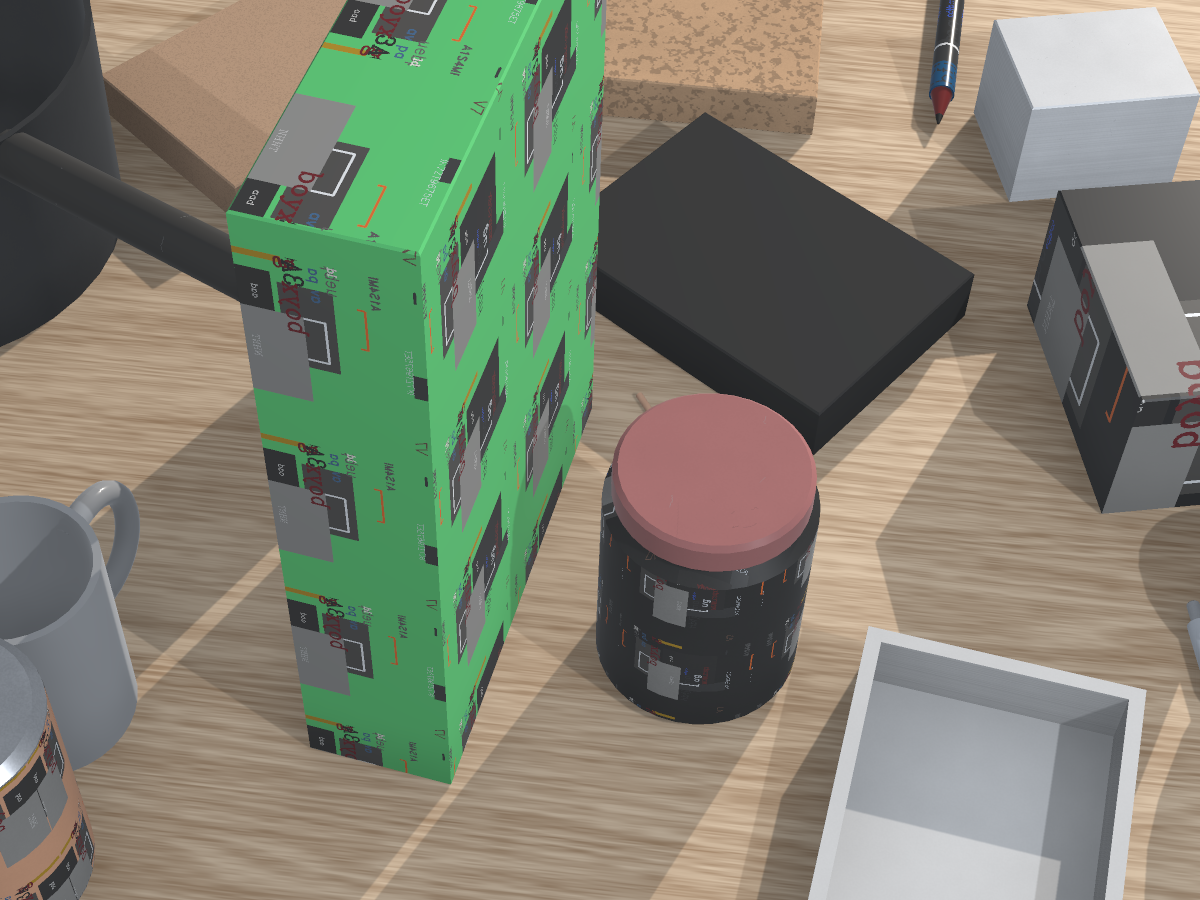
**Ranking the spot at [1150, 486] and the box at [714, 61] by distance from the camera, which comes out farther?
[1] the box at [714, 61]
[2] the spot at [1150, 486]**
[1] the box at [714, 61]

**I'd like the distance from the camera to the spot at [334, 728].
[1] 29.9 cm
[2] 80.4 cm
[3] 49.0 cm
[4] 131.7 cm**
[2] 80.4 cm

**How far into the scene is the spot at [309, 50], counting from the camera?
[1] 180.4 cm
[2] 105.0 cm**
[2] 105.0 cm

**Compute the depth of the spot at [1176, 363] in camera coordinates.
[1] 286.2 cm
[2] 157.0 cm
[3] 86.1 cm**
[3] 86.1 cm

**I need the depth offset of the spot at [573, 531] relative to the spot at [454, 398], please.
[1] 22.8 cm
[2] 33.2 cm**
[1] 22.8 cm

**What depth does the camera see the spot at [718, 524] at?
[1] 155.0 cm
[2] 36.1 cm
[3] 74.8 cm
[4] 321.0 cm**
[3] 74.8 cm

**Determine the distance from the spot at [454, 398] to the box at [714, 61].
[1] 44.1 cm
[2] 20.4 cm**
[1] 44.1 cm

